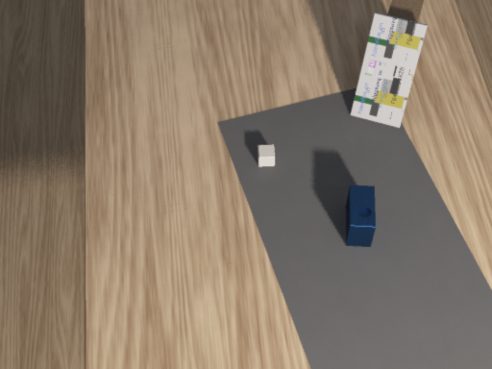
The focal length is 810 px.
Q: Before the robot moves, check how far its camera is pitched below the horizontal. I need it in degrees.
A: 56 deg.
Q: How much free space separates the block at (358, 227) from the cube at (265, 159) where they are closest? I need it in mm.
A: 127 mm.
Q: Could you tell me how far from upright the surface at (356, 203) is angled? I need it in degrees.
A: 89 deg.
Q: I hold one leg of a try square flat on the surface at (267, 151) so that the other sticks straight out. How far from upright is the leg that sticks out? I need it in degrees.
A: 0 deg.
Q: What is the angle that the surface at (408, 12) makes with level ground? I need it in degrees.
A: 0 deg.
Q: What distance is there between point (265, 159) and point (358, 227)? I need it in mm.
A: 193 mm.
